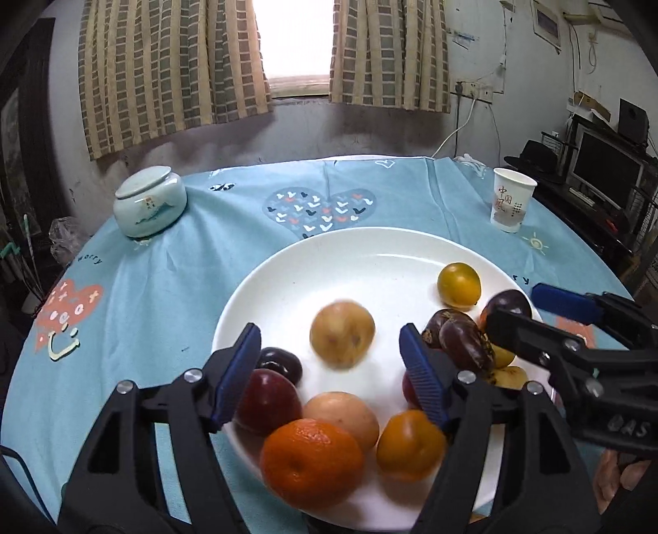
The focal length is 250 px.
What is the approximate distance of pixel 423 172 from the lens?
1.501 ft

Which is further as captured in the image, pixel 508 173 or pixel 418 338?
pixel 508 173

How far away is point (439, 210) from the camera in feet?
1.112

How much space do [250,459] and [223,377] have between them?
6.2 centimetres

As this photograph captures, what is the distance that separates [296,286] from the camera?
22.4 centimetres

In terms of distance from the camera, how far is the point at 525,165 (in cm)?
82.4

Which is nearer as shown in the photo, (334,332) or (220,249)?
(334,332)

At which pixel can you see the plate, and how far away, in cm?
(263, 288), 20.5 cm

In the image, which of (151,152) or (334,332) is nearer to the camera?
(334,332)

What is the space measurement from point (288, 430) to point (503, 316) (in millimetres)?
110

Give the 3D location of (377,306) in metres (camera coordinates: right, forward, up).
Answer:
(0.042, 0.215, -0.040)

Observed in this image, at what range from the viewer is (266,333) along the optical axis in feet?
0.613

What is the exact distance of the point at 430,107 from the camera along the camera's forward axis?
2.440 ft

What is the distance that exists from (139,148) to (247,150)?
1.685 ft

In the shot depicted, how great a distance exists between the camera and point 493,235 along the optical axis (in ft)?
0.987

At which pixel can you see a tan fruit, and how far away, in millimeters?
(341, 334), 147 millimeters

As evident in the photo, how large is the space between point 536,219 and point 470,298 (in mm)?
288

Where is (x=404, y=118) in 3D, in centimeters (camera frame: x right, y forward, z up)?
(30.8, 88.9, 58.0)

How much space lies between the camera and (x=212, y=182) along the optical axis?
1.444ft
